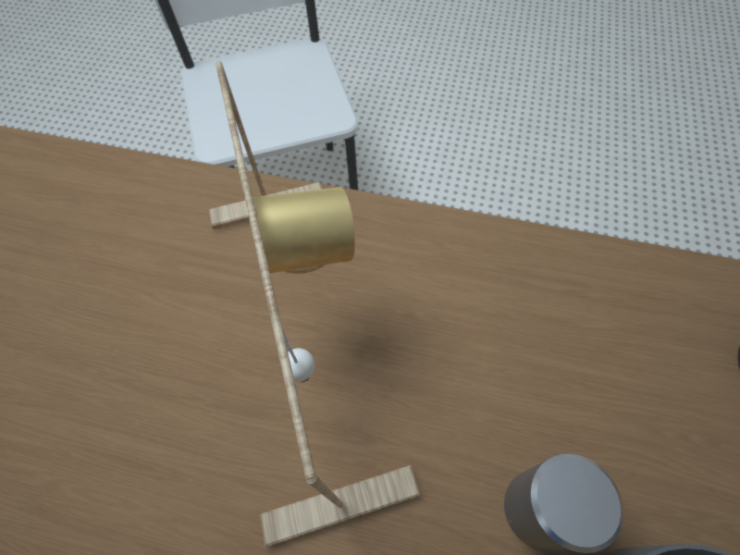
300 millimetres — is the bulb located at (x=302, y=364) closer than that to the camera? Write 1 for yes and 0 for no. 0
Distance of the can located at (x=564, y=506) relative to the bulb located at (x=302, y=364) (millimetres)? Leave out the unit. 245
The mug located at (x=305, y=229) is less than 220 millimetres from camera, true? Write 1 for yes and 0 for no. 0
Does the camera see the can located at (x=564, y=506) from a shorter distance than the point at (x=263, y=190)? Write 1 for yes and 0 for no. 1
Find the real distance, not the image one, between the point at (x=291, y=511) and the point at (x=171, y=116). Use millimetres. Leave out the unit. 1886
